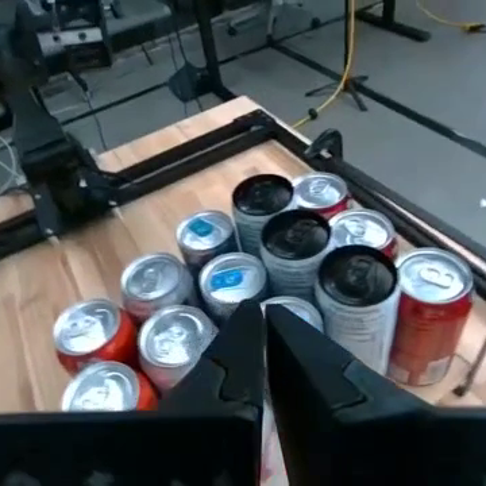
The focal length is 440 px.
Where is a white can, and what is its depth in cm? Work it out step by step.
Position in the image: (359, 278)
Endpoints: (316, 301), (396, 314)
Apparent size = √((396 − 316)² + (314 − 301)²) = 81 px
True size ≈ 5.4 cm
Distance from the camera = focal length × true size ÷ apparent size = 440 × 5.4 ÷ 81 = 29.3 cm
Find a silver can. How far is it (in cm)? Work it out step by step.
Position in the image: (178, 331)
Endpoints: (143, 370), (201, 312)
Apparent size = √((201 − 143)² + (370 − 312)²) = 82 px
True size ≈ 6.0 cm
Distance from the camera = focal length × true size ÷ apparent size = 440 × 6.0 ÷ 82 = 32.2 cm
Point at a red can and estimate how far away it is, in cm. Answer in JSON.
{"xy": [320, 195], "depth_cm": 41.3}
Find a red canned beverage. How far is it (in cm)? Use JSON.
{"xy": [436, 281], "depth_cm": 32.1}
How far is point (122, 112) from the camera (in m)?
2.908
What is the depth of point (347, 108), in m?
2.451
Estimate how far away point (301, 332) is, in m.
0.085
